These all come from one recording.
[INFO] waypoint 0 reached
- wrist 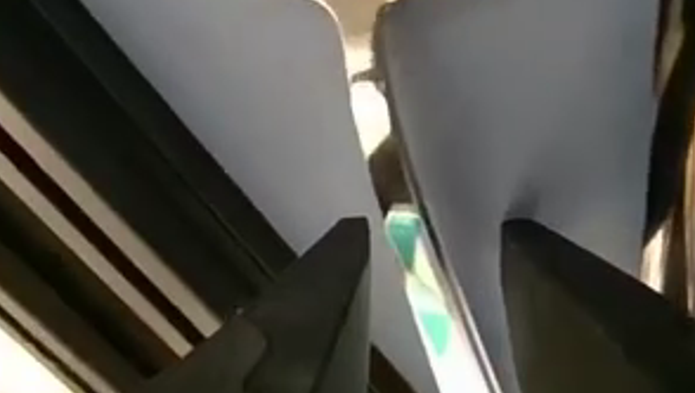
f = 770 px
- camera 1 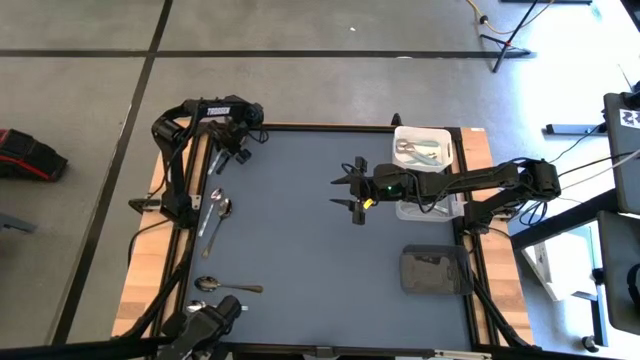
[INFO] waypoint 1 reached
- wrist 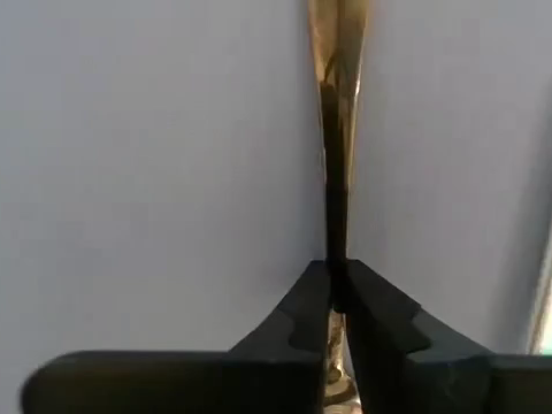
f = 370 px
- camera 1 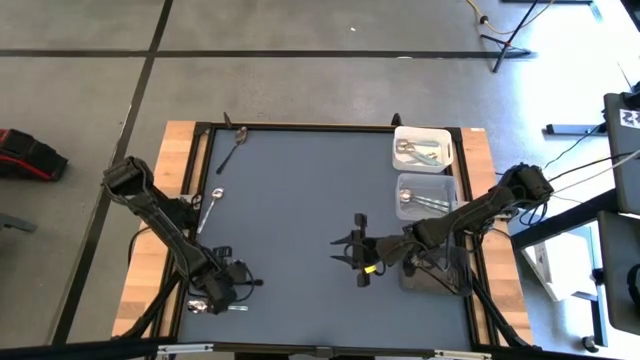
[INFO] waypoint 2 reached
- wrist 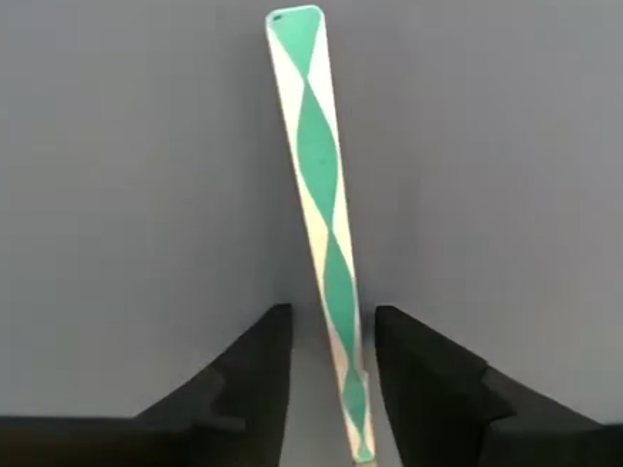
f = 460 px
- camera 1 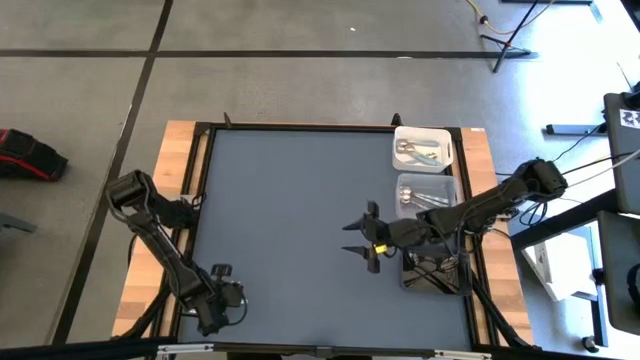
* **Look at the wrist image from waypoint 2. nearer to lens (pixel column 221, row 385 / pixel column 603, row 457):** pixel column 603, row 457
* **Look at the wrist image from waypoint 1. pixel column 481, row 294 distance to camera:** 11 cm
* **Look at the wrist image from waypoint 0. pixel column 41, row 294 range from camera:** 15 cm
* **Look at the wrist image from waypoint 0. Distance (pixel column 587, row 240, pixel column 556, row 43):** 3 cm
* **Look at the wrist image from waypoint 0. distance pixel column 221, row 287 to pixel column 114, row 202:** 2 cm
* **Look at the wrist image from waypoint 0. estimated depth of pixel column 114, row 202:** 11 cm
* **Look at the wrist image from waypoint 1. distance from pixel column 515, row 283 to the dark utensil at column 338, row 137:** 8 cm
